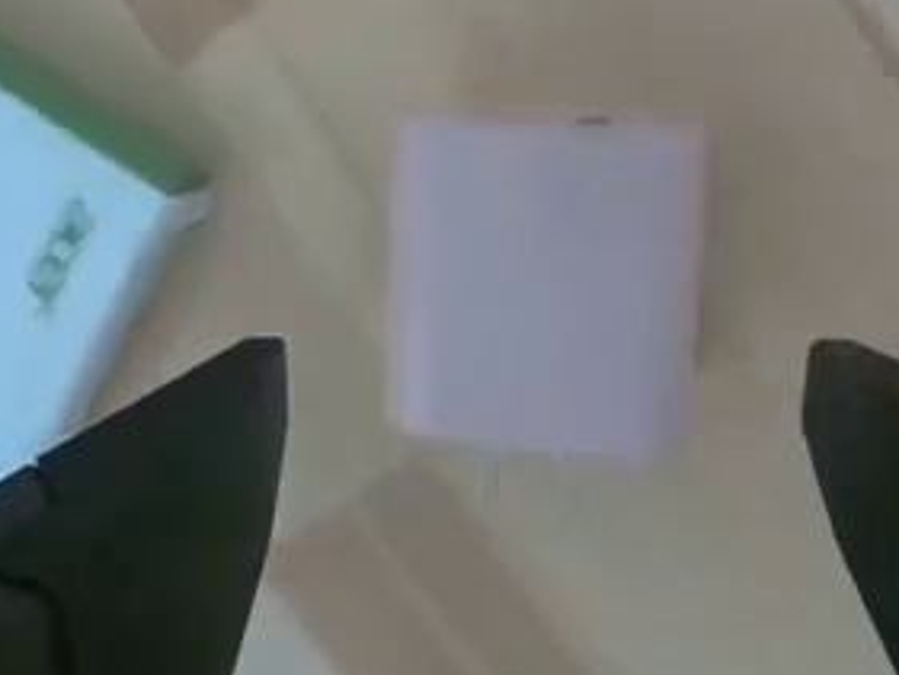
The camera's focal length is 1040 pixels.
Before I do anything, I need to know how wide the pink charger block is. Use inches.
1.6 inches
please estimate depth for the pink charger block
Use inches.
5.4 inches
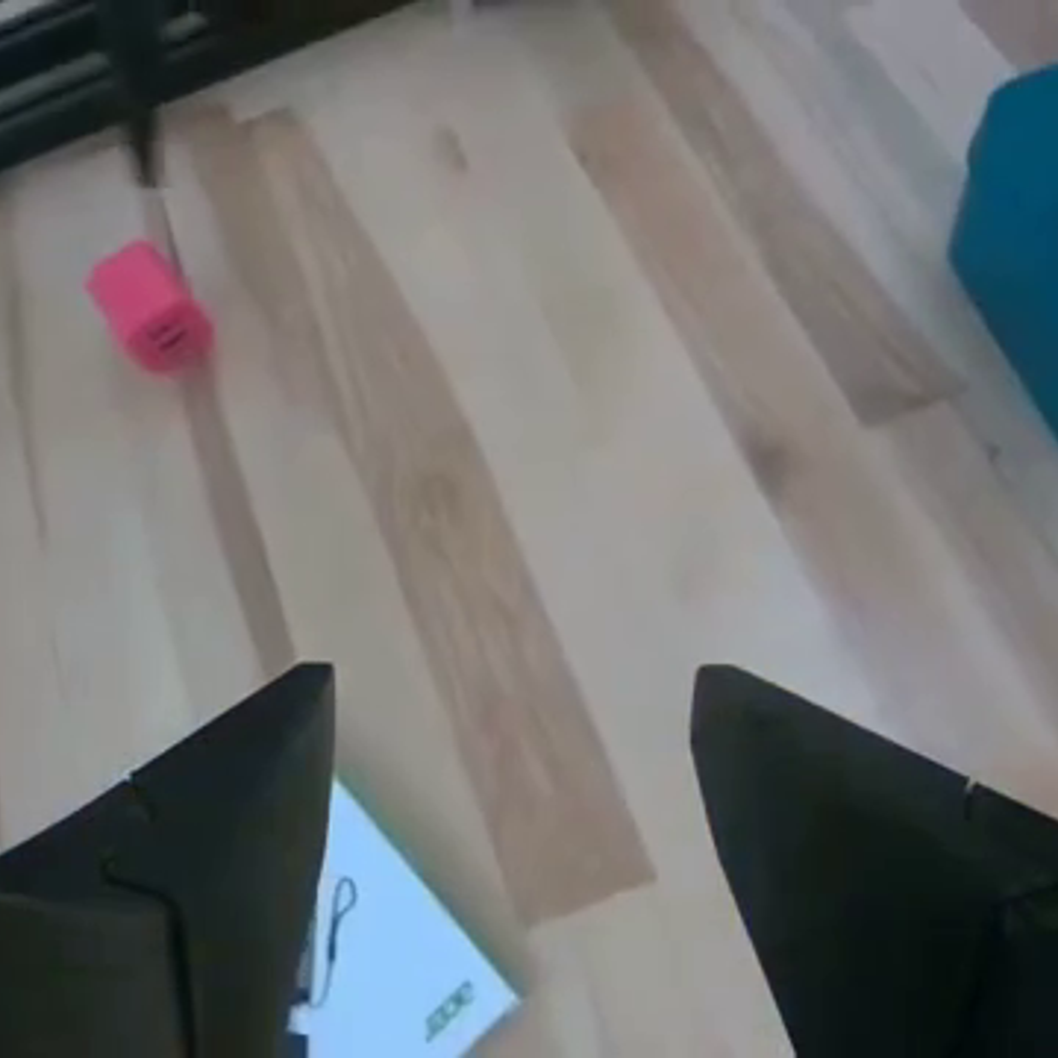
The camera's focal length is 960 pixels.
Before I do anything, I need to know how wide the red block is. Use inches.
1.3 inches
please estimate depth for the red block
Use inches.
14.9 inches
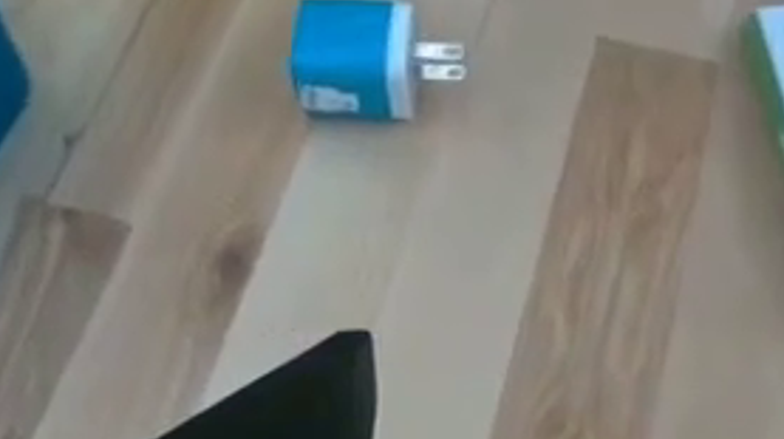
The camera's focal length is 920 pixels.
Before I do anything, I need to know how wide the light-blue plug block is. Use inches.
1.5 inches
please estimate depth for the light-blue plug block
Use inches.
11.6 inches
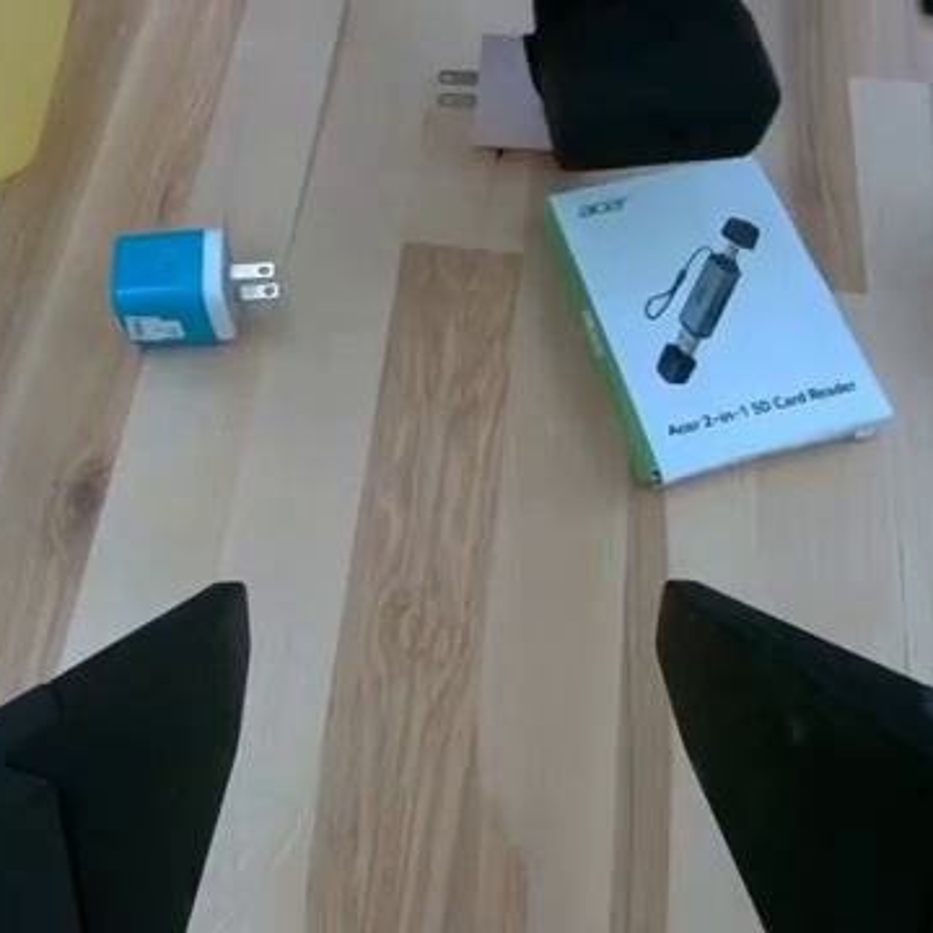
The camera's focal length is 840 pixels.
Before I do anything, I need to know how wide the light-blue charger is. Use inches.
1.5 inches
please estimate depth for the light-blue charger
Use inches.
11.2 inches
